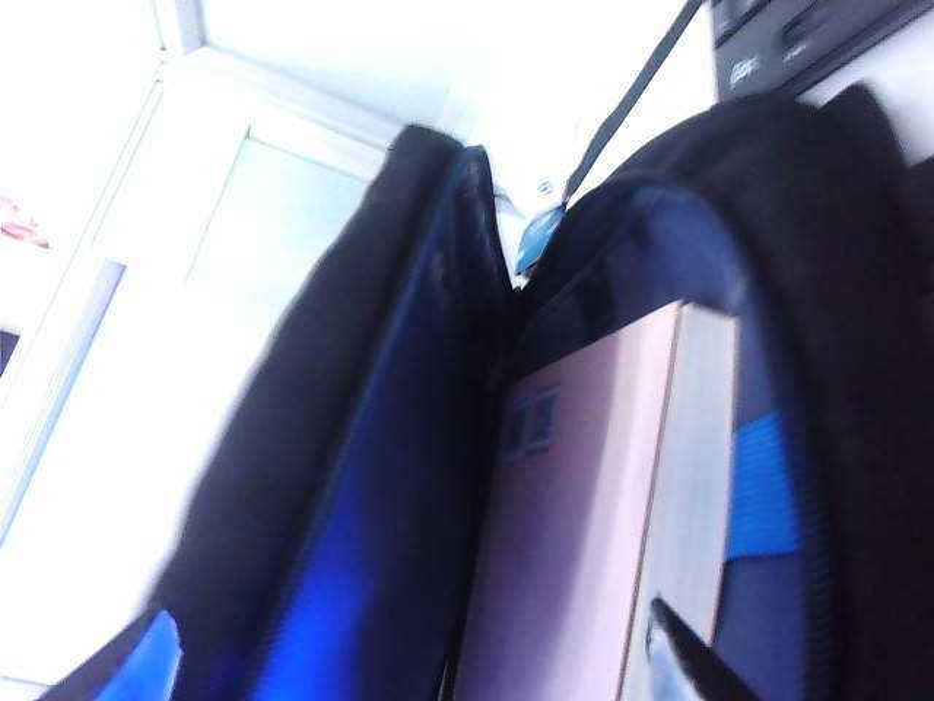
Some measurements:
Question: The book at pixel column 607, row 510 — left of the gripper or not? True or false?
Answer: False

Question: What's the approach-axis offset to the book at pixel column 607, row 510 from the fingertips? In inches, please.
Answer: The book at pixel column 607, row 510 is 4.0 inches ahead.

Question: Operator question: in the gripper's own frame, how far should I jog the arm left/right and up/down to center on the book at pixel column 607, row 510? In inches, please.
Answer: You'd move 2.0 inches right and 3.2 inches down.

